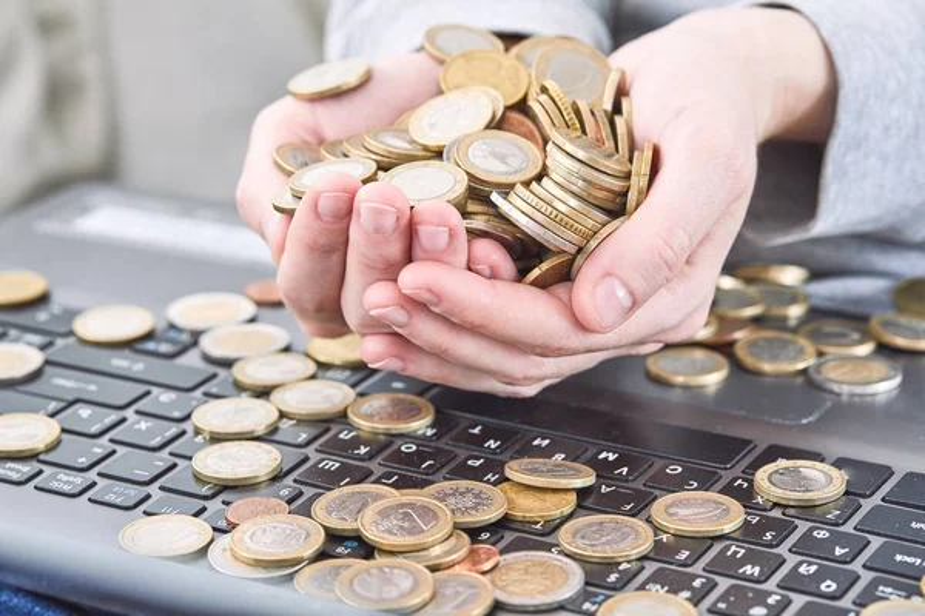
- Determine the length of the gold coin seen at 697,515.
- It's about 2.3 centimeters long.
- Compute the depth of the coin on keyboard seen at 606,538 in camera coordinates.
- About 50.0 centimeters.
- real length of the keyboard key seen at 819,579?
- Roughly 1.7 centimeters at its longest.
